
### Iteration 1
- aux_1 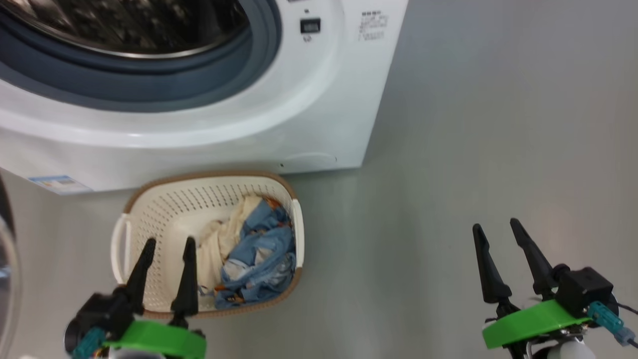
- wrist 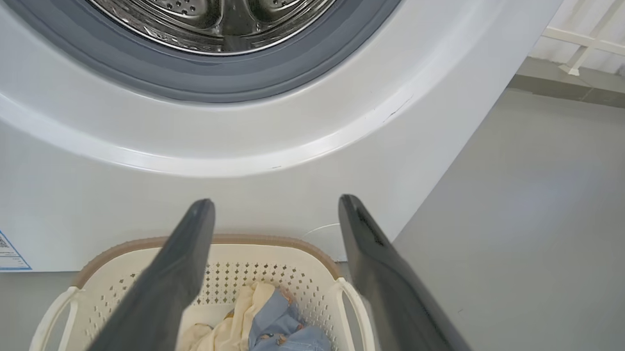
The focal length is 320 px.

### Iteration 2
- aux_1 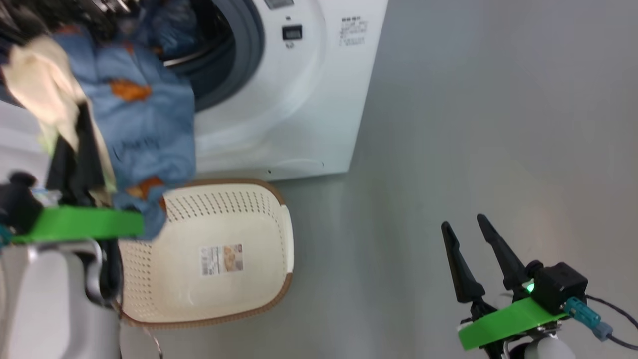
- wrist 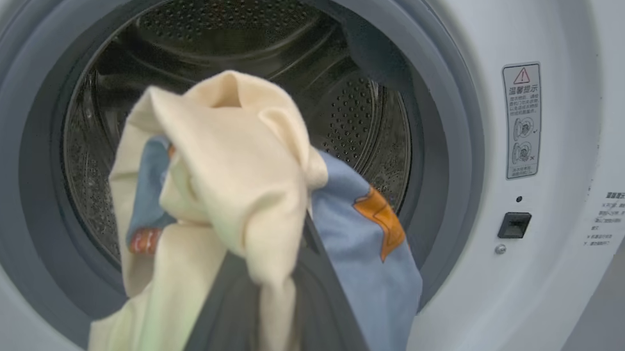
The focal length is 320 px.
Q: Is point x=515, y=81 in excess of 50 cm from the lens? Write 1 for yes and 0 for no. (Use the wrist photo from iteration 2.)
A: 0

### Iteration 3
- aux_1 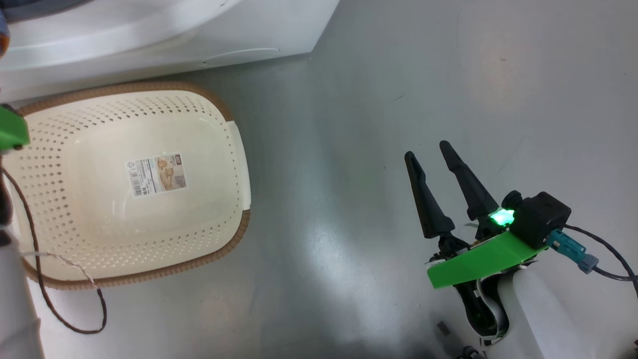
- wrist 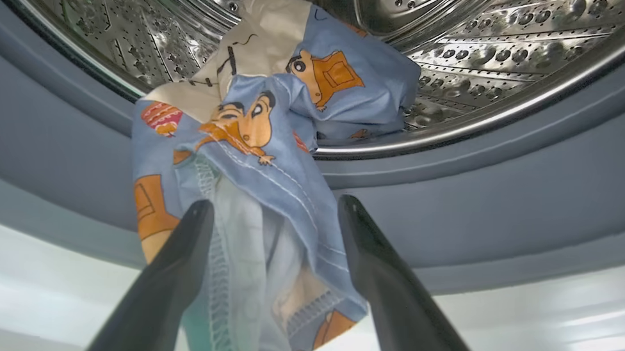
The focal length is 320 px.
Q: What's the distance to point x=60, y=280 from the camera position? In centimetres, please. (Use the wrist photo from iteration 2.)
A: 20.5 cm
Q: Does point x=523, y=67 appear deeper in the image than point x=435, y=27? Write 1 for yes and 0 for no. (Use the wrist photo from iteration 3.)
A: 0
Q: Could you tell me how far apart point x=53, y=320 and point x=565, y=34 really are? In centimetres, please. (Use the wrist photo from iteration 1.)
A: 164.6 cm
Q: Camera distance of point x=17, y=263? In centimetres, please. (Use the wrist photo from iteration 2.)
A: 18.5 cm
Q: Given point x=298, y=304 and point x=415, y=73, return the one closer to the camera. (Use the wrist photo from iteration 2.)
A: point x=298, y=304
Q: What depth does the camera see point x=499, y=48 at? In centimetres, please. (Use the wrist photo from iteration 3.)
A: 33.4 cm
